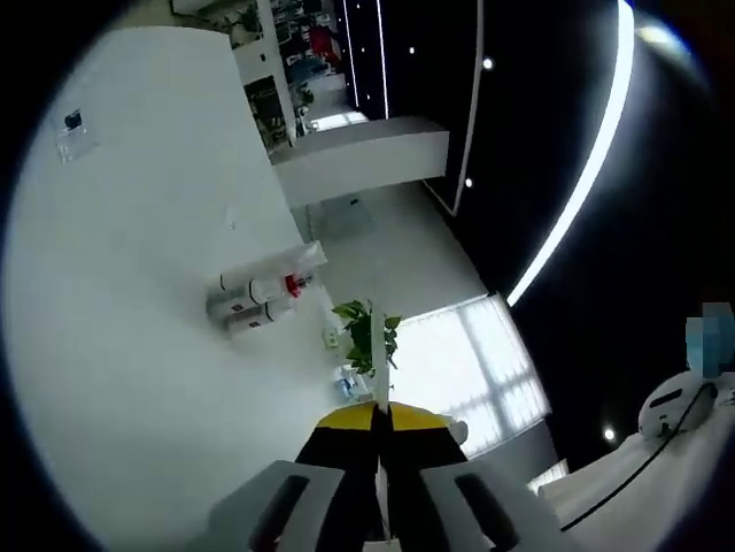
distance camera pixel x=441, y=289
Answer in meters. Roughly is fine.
2.88
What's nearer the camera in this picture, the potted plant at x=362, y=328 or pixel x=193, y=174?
pixel x=193, y=174
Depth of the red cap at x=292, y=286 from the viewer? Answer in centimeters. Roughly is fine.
33
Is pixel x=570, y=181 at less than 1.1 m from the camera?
no
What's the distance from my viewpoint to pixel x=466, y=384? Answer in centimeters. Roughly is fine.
234
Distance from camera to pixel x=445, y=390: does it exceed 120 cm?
yes
